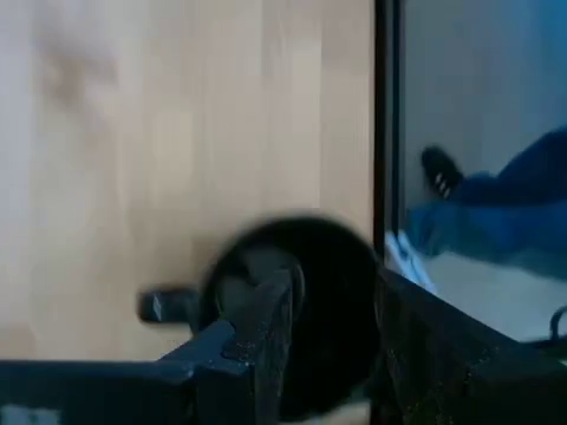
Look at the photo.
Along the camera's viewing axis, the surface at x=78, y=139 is 239 mm out.
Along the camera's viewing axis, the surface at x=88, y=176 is 241 mm out.
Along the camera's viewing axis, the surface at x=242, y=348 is 62 mm out.
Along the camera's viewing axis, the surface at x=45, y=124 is 233 mm out.
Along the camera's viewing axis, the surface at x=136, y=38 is 250 mm out.
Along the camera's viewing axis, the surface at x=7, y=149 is 227 mm out.
